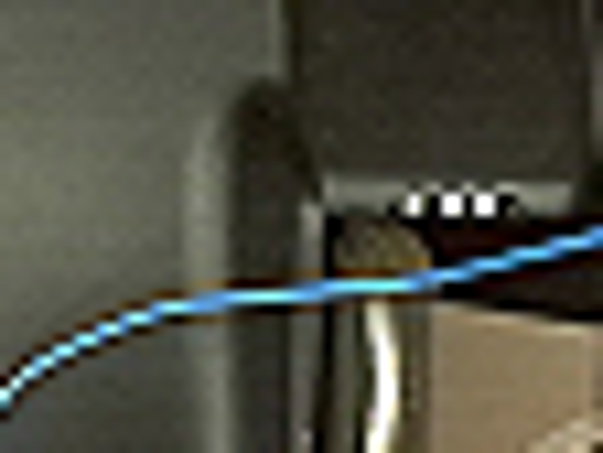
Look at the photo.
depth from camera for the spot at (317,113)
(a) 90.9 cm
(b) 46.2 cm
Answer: (b)
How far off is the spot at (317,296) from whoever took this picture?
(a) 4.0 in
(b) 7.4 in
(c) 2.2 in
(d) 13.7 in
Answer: (d)
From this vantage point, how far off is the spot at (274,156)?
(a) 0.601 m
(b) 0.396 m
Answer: (b)
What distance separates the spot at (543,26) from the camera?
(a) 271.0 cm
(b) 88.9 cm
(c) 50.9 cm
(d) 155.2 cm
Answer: (c)
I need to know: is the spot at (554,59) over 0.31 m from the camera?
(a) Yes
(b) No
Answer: (a)
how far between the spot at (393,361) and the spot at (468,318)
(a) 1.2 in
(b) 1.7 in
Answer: (b)
